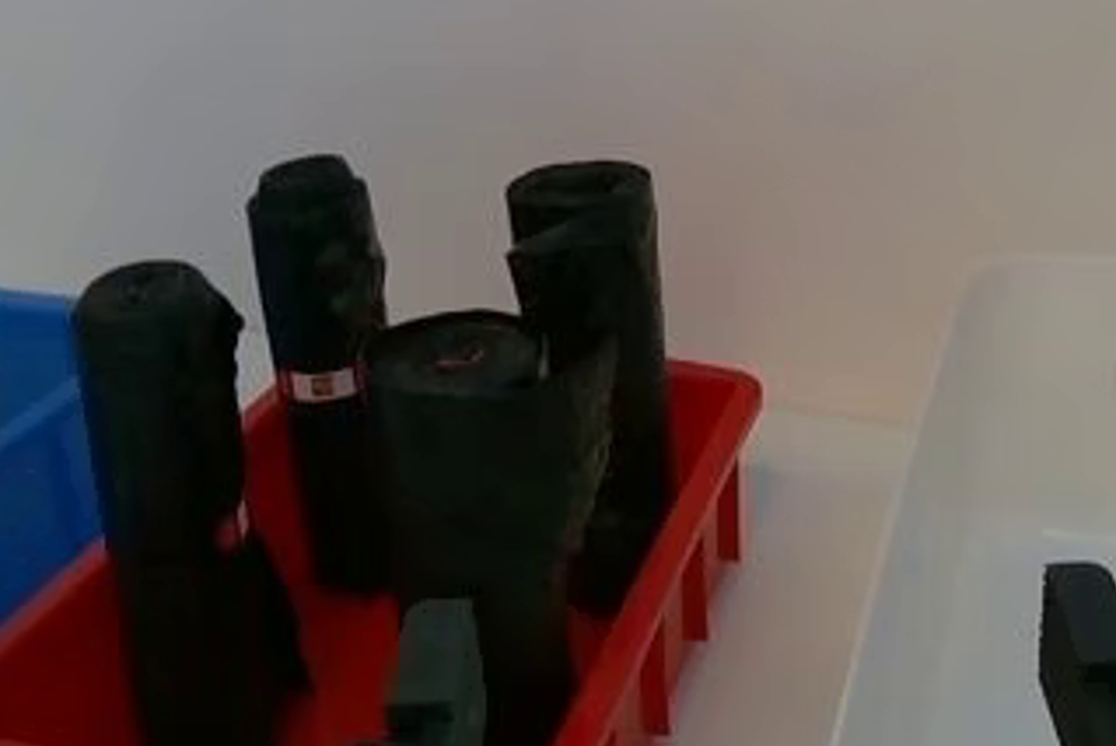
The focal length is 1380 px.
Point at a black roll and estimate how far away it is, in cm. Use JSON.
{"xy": [211, 632], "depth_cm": 39.5}
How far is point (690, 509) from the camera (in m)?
0.440
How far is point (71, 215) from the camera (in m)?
0.715
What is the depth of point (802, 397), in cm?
62.9
